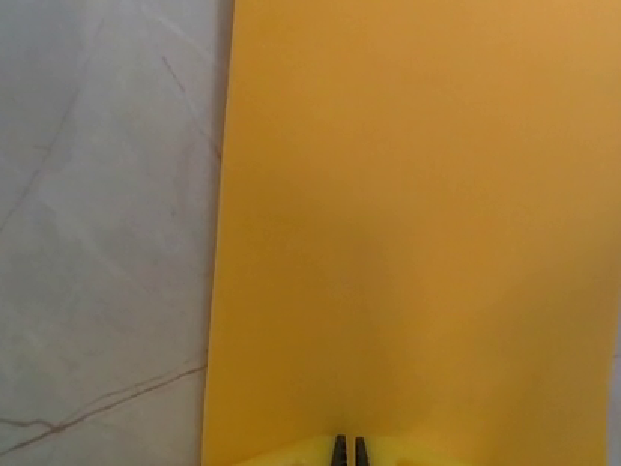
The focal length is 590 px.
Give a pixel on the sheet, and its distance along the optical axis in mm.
(x=429, y=182), 91 mm
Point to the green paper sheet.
No green paper sheet in view.
